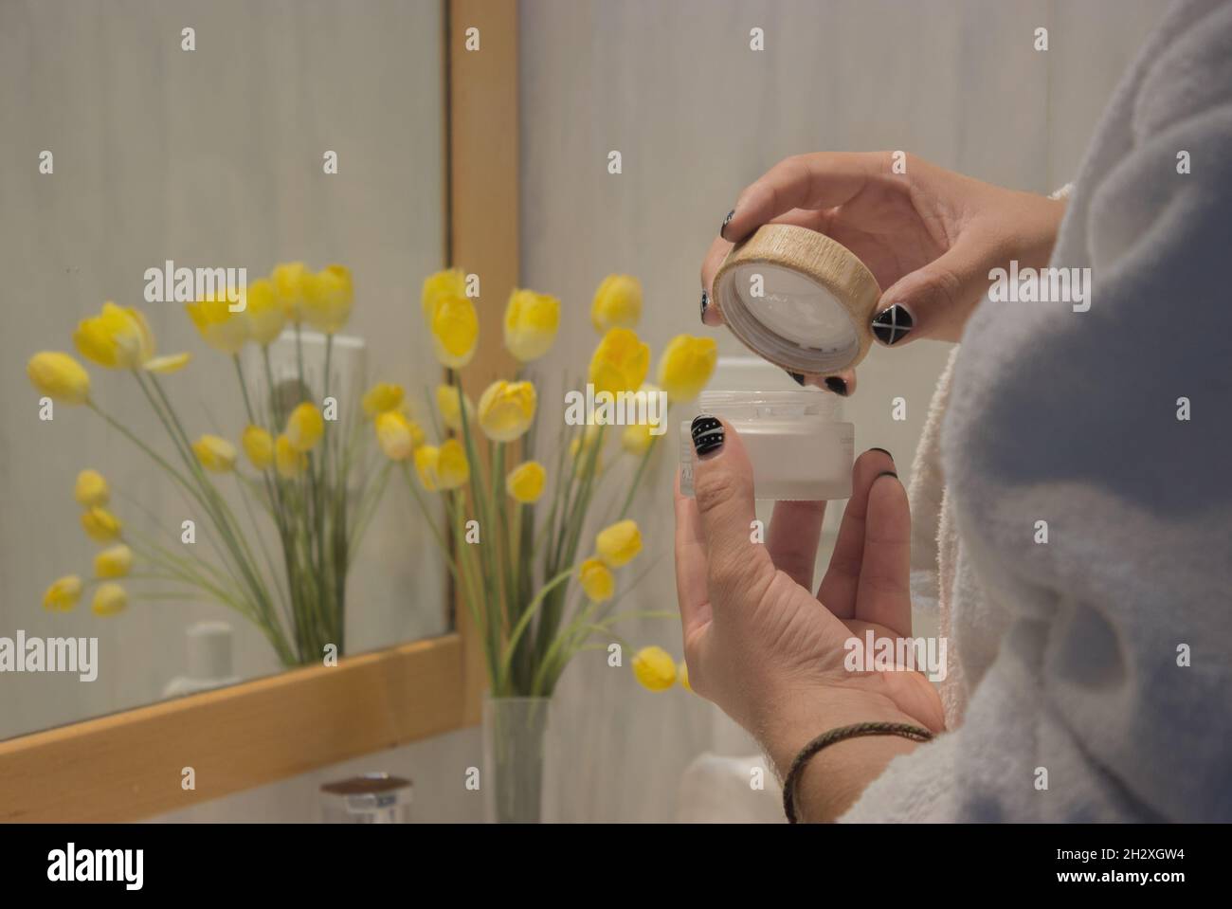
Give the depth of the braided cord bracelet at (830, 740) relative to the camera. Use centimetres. Maybe 62 cm.
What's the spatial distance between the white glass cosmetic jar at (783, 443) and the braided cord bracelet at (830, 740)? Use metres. About 0.17 m apart.
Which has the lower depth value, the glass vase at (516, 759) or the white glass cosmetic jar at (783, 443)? the white glass cosmetic jar
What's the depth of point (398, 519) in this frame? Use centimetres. About 114 cm from the camera.
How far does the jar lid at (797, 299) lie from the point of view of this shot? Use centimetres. 73 cm.
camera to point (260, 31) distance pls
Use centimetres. I'd say 101 cm.
